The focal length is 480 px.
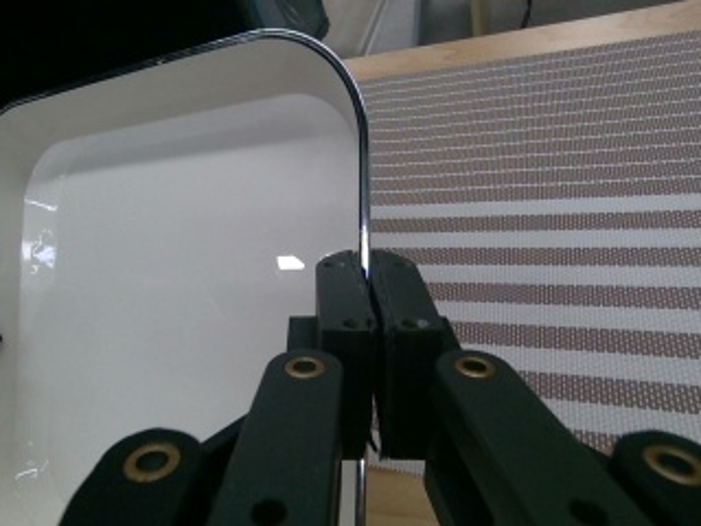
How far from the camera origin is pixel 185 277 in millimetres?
155

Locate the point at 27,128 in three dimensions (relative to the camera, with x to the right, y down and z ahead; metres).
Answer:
(-0.116, -0.049, 0.164)

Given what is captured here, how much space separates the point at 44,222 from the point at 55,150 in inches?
1.11

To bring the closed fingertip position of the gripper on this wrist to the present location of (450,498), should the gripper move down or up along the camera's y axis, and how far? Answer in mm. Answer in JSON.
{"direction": "down", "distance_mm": 27}

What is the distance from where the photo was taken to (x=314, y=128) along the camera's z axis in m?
0.146

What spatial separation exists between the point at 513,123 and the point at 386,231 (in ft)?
0.369

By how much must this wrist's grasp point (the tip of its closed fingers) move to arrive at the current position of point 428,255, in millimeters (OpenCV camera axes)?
(39, -11, 144)

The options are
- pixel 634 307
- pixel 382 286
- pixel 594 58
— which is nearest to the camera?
pixel 382 286

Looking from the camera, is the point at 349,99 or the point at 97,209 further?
the point at 97,209

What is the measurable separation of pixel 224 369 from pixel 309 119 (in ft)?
0.261

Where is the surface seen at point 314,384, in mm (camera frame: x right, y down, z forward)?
(-5, 16, 64)

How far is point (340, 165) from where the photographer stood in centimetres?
13.8

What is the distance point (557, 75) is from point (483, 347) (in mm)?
214

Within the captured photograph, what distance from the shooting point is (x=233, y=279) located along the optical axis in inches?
5.64

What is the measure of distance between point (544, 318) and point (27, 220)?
0.216m

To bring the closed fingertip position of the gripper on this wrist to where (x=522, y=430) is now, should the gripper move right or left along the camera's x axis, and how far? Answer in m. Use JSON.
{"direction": "right", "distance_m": 0.018}

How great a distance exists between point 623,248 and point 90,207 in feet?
0.757

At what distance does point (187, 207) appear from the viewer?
0.162 meters

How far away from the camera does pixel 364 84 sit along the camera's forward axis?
0.391 m

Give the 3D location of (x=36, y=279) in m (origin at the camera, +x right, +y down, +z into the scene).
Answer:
(-0.116, 0.006, 0.169)

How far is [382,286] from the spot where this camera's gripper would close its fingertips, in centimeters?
2.5

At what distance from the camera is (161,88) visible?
158 millimetres

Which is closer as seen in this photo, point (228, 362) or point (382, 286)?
point (382, 286)

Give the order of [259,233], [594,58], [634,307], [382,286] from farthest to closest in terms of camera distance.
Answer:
[594,58] → [634,307] → [259,233] → [382,286]

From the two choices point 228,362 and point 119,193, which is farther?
point 119,193

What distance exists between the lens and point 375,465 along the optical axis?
0.630 ft

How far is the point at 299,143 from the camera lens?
14.7 centimetres
